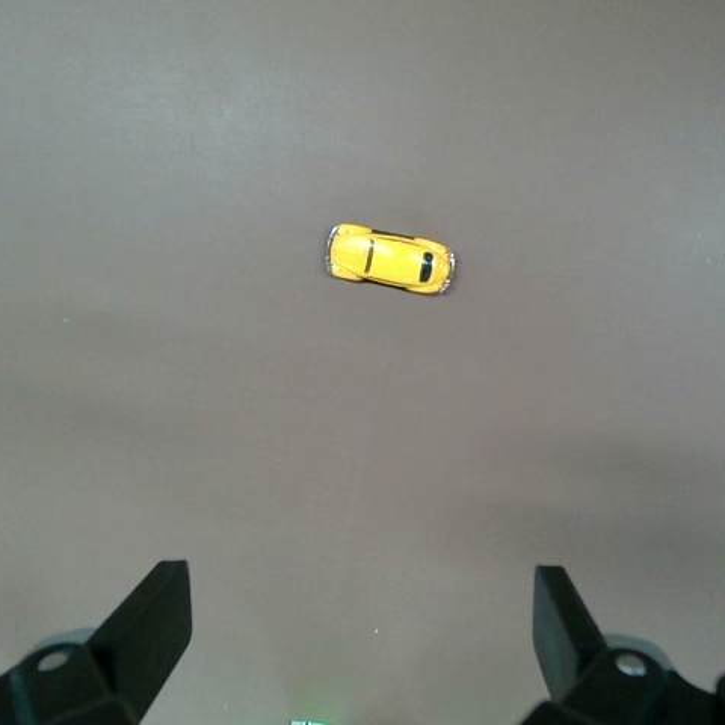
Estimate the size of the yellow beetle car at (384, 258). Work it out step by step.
Real size ≈ 11.1 cm
Edge pixels: (328, 247), (452, 272)
Size in pixels = √((452 − 328)² + (272 − 247)²) = 126 px
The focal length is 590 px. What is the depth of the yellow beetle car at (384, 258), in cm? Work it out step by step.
Distance = focal length × real size ÷ size in pixels = 590 × 11.1 ÷ 126 = 52.0 cm
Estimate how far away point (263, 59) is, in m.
0.510
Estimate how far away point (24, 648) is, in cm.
62.6
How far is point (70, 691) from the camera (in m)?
0.099
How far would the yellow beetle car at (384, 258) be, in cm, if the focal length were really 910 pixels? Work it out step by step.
Distance = focal length × real size ÷ size in pixels = 910 × 11.1 ÷ 126 = 80.2 cm
